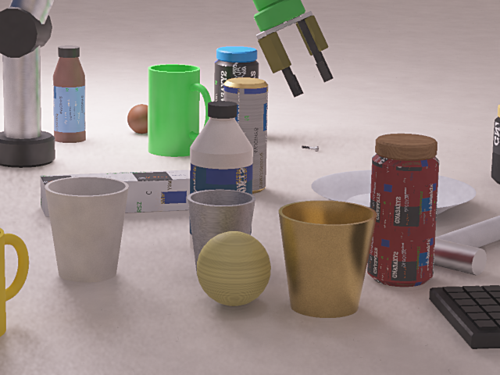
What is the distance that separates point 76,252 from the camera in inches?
52.38

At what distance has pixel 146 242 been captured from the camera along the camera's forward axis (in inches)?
58.20

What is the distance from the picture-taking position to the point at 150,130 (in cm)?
189.1

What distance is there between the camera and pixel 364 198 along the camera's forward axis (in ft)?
5.47

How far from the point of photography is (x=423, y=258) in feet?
4.40

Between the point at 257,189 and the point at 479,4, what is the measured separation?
2237 mm

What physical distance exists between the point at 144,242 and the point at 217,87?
54.8 centimetres

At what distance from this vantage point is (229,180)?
1.42 metres

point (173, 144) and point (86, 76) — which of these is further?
point (86, 76)

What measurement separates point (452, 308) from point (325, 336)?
121mm

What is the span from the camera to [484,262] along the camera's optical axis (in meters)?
1.40

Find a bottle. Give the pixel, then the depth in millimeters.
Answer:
(69, 97), 1937 millimeters

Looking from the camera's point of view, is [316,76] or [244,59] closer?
[244,59]

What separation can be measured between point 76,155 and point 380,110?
1.882 feet

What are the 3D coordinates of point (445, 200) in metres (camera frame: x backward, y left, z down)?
(-1.649, -0.230, 0.015)

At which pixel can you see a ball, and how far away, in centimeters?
[233,268], 124.5 centimeters

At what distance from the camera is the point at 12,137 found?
1.81 m

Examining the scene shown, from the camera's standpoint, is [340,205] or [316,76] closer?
[340,205]

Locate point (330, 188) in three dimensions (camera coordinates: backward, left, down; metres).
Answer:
(-1.665, -0.095, 0.001)
